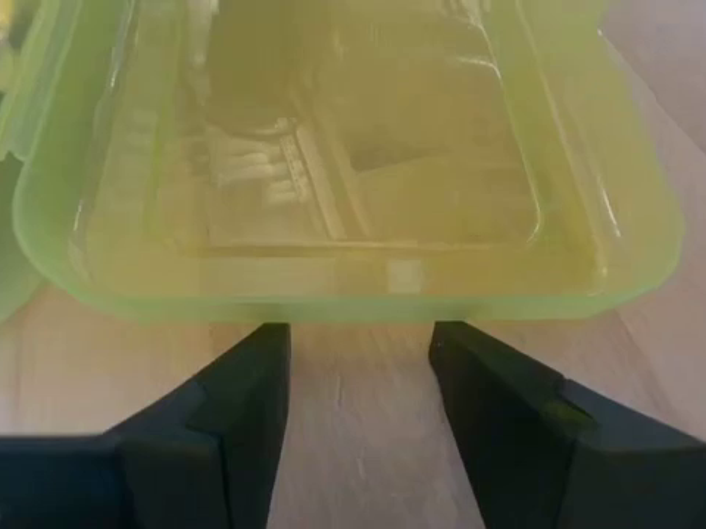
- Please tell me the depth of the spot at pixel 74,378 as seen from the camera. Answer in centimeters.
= 10.5
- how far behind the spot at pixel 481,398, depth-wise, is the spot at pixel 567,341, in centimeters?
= 2.2
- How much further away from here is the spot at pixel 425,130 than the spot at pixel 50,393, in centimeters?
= 3.0
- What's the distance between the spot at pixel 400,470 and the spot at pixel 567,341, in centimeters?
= 4.6
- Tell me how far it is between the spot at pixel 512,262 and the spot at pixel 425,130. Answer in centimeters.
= 4.5
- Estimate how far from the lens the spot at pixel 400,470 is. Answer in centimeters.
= 9.6
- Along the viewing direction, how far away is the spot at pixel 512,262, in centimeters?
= 11.4
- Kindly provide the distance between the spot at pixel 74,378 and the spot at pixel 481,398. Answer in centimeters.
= 8.9
